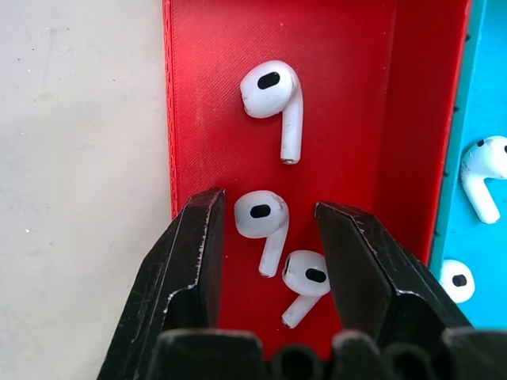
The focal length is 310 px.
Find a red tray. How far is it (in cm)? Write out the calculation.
Location: (375, 62)
Endpoints: (171, 178), (440, 178)
Span in the image = 440 - 171 = 269 px
True span ≈ 8.5 cm
Depth = focal length · true span / span in the image = 310 · 8.5 / 269 = 9.8 cm
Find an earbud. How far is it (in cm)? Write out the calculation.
Location: (485, 161)
Endpoints: (484, 139), (484, 222)
Span in the image = 222 - 139 = 83 px
True span ≈ 3.1 cm
Depth = focal length · true span / span in the image = 310 · 3.1 / 83 = 11.6 cm
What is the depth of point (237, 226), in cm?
10.8
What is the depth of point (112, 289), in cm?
12.0
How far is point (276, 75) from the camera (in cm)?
9.6
